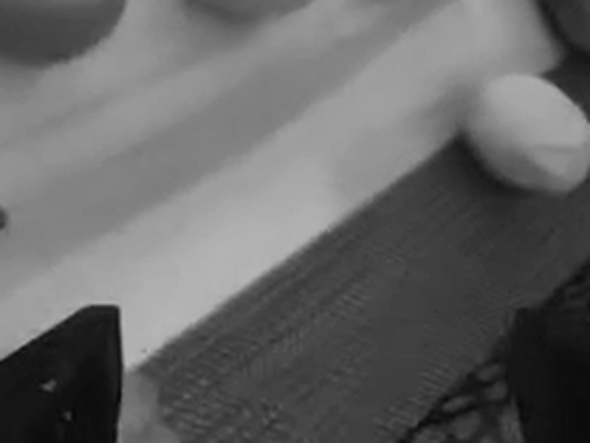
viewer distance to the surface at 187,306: 37.8cm
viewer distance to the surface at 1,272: 33.2cm
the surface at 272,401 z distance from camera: 39.7cm
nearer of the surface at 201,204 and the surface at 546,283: the surface at 201,204
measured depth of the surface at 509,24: 54.8cm
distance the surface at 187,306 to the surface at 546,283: 23.6cm
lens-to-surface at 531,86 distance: 47.9cm
